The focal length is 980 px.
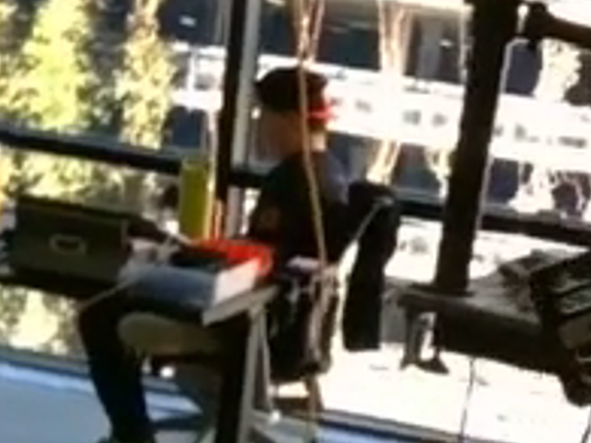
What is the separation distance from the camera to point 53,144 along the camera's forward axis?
3.90 m

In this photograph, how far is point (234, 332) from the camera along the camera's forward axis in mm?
2420

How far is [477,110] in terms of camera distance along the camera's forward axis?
1233 mm

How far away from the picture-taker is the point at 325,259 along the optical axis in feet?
9.58

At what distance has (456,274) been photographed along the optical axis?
1272 mm

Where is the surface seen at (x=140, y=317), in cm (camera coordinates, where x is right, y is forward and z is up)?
(-31.4, 224.1, -21.1)

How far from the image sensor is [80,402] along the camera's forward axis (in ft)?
12.58

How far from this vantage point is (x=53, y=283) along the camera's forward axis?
7.258 ft

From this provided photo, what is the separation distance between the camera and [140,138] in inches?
149.21

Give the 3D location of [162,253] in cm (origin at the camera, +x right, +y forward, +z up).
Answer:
(-27.1, 227.3, -7.5)

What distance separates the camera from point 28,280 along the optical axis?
222.6 cm

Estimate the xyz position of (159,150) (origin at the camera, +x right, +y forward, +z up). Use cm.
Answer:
(-45.1, 376.9, 24.1)
